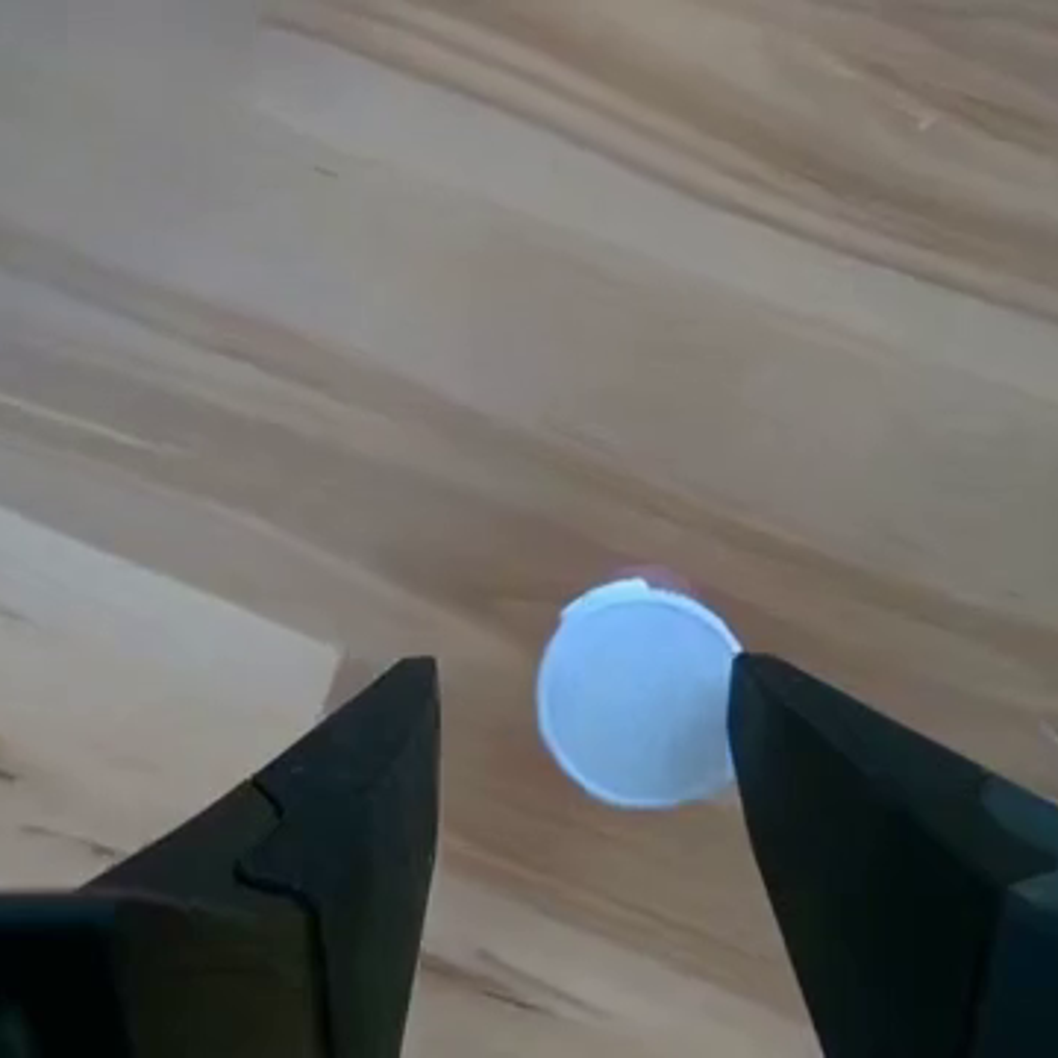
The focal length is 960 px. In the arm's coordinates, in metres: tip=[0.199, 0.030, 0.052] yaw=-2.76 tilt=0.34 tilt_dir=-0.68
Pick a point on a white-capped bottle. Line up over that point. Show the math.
White-capped bottle: at (639, 697)
Where the gripper would land: (610, 667)
Gap right in the picture ≈ 0.004 m
Gap up in the picture ≈ -0.004 m
Picture right, in the arm's axes = (cos(yaw), sin(yaw)) = (cos(-2.76), sin(-2.76)) = (-0.928, -0.372)
Picture up, in the arm's axes = (-sin(yaw), cos(yaw)) = (0.372, -0.928)
Move = gap right · picture right + gap up · picture up = 0.004 · (-0.928, -0.372) + (-0.004) · (0.372, -0.928) = (-0.005, 0.002) m
Target = tip + move = (0.199, 0.030) + (-0.005, 0.002) = (0.194, 0.032) m
Distance to move = √((-0.005)² + 0.002²) = 0.005 m
Lined up already (within 0.02 m)? 0.005 < 0.02, so yes
